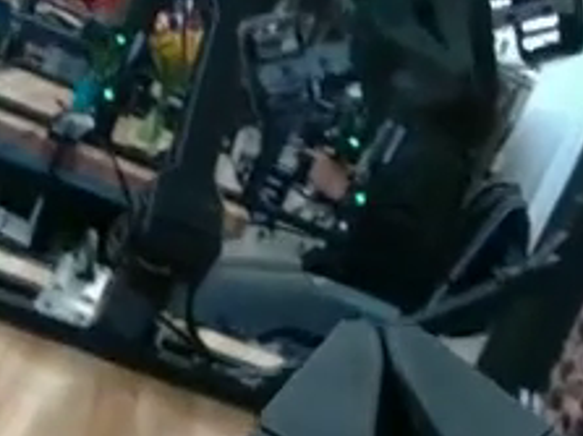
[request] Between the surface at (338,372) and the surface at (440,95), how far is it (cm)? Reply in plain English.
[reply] The vector from the surface at (440,95) to the surface at (338,372) has a length of 34.2 centimetres.
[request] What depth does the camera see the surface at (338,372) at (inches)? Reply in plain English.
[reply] The z-distance from the camera to the surface at (338,372) is 3.4 inches.
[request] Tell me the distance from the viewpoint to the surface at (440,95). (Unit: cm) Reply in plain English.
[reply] The surface at (440,95) lies at roughly 41.4 centimetres from the camera.
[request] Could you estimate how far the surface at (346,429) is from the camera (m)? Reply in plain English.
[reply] The range from the camera to the surface at (346,429) is 0.074 metres.
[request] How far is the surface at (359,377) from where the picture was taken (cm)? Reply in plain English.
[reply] From where the picture was taken, the surface at (359,377) is about 8.6 centimetres away.
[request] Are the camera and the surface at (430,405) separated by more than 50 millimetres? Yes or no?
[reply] Yes
